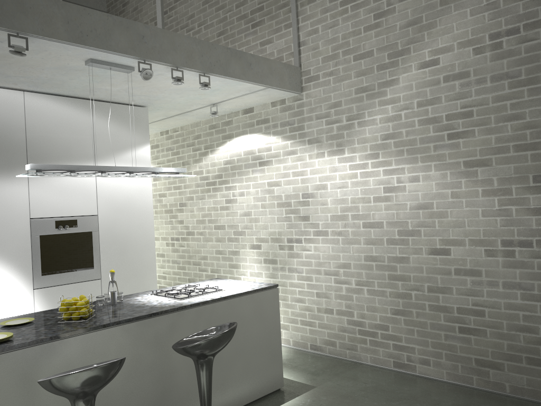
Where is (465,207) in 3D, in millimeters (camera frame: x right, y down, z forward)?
(1737, 40, 4168)

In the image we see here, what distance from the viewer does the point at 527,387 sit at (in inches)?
152

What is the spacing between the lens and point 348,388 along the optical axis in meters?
4.31

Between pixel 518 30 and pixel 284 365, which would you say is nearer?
pixel 518 30

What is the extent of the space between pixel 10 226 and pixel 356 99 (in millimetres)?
3667

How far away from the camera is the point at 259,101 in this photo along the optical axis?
5.74 metres

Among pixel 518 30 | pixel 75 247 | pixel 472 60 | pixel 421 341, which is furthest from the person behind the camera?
pixel 75 247

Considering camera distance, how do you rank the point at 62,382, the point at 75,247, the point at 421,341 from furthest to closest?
the point at 75,247
the point at 421,341
the point at 62,382

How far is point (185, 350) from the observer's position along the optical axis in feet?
9.77

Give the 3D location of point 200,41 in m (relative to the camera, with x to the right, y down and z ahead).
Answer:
(-0.65, -1.50, 4.37)

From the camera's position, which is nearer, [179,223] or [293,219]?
[293,219]

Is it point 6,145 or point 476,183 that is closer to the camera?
point 476,183

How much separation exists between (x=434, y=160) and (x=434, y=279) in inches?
43.8

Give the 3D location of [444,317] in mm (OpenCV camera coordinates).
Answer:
(1610, 1062, 4332)

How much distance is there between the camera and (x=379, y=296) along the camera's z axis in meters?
4.80

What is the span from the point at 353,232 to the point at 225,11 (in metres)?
3.49

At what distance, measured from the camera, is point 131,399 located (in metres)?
3.26

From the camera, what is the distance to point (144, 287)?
18.1ft

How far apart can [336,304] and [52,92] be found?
12.3ft

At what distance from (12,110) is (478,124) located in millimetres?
4345

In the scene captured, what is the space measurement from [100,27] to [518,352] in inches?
169

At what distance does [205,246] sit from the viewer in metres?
6.73

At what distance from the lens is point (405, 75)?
4528 mm
